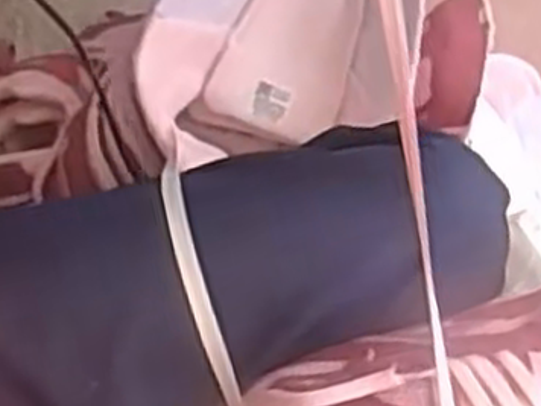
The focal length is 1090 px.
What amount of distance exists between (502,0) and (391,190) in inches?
21.55

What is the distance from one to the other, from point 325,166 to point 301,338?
0.296 ft

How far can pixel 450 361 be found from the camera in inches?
17.84

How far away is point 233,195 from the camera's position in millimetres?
525

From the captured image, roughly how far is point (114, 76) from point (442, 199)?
0.780 feet

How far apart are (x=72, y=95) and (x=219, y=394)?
0.355 meters

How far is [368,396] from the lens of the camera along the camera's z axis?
0.450 meters

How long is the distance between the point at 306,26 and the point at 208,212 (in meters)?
0.226

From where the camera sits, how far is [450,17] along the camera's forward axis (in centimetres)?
71.6

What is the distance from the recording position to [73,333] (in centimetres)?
47.4

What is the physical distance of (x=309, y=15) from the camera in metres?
0.703

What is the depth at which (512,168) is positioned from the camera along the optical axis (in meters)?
0.877

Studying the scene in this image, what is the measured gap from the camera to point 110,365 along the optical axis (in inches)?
18.75

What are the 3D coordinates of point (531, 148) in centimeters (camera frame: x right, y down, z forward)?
(21.3, -4.5, 87.3)

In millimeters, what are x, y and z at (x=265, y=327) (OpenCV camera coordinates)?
(-2, 54, 479)

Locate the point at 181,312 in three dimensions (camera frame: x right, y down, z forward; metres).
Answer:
(-0.037, 0.047, 0.476)

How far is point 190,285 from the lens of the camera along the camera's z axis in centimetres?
49.5
